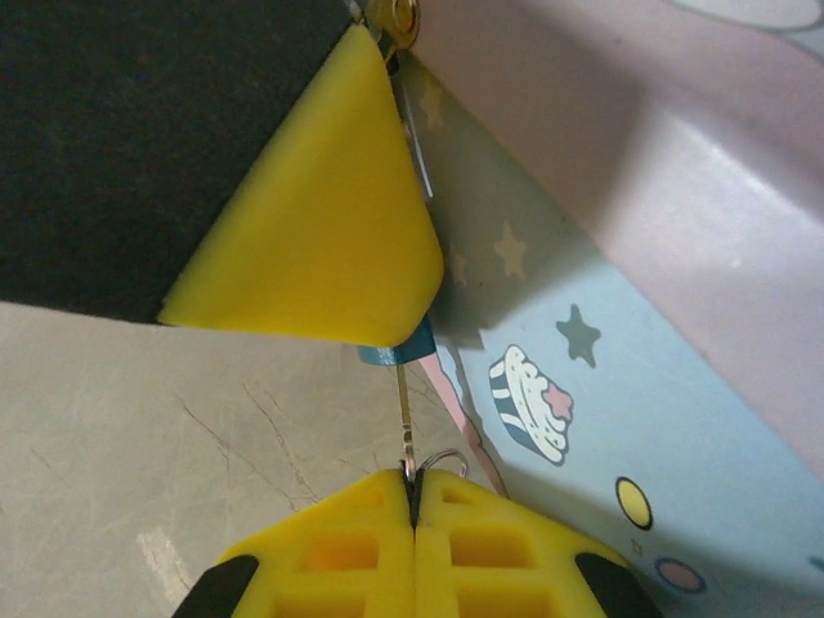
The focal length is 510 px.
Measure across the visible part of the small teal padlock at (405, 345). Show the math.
Real span ≈ 1.2 cm
Edge pixels: (368, 363), (432, 333)
Span in the image = √((432 - 368)² + (363 - 333)²) = 71 px
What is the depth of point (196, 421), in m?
0.158
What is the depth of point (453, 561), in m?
0.071
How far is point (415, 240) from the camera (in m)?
0.066
